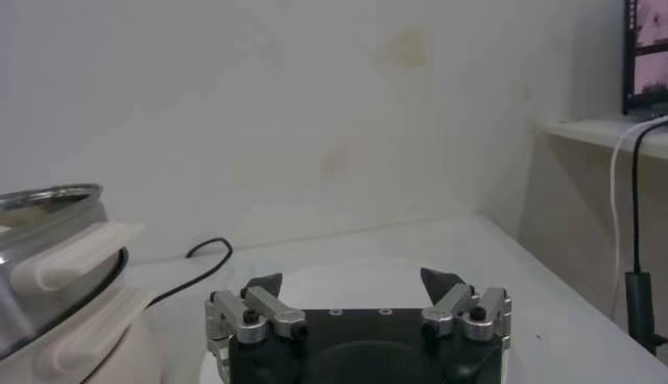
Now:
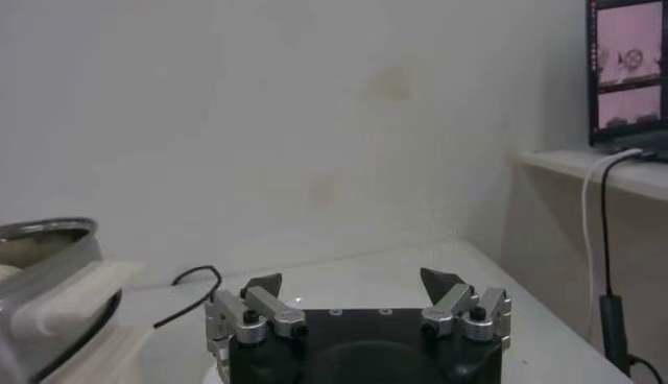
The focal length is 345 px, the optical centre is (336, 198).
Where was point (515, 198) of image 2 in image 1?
[537, 172]
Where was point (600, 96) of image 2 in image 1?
[637, 58]
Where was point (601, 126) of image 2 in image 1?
[637, 92]
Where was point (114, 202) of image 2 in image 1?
[128, 175]
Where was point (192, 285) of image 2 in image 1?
[204, 257]
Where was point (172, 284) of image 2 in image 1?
[186, 256]
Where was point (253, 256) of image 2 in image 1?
[265, 229]
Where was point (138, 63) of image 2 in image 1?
[147, 31]
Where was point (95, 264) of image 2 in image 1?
[99, 225]
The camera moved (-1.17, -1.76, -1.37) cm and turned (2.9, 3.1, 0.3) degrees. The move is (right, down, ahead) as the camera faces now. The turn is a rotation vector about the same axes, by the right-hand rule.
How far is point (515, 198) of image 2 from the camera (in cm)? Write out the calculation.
In image 1: (537, 172)
Lens distortion: small
Without the rotation = (537, 172) rotated by (-2.9, -3.1, -0.3) degrees = (512, 189)
Shift in y = 189 − 198 = -9 px, too small to triangulate
Estimated depth ≈ 67.7 cm
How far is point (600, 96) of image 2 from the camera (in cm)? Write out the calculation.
In image 1: (637, 58)
Lens distortion: small
Without the rotation = (637, 58) rotated by (-2.9, -3.1, -0.3) degrees = (600, 82)
Shift in y = 82 − 96 = -14 px
Pixels from centre = 82 − 198 = -116 px
Depth = (focal length × move down − pixels from centre × move ahead) / shift = (345 × (-1.76) − (-116) × (-1.37)) / (-14) = (-607.2 − 158.92) / (-14) = -766.12 / (-14) = 54.7 cm
